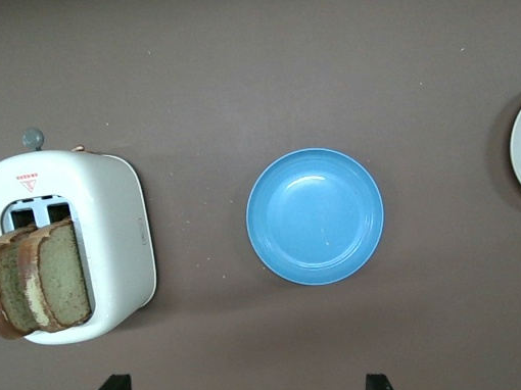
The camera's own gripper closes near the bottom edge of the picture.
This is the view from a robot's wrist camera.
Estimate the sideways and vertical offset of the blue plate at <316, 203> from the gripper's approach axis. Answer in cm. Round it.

7 centimetres right / 7 centimetres up

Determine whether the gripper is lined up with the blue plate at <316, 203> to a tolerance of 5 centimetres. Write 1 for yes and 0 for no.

0

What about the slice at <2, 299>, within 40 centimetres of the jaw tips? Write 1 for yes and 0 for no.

1

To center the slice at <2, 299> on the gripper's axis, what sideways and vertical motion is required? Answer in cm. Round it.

25 centimetres left / 2 centimetres down

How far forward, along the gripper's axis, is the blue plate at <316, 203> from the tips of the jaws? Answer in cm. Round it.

about 43 centimetres

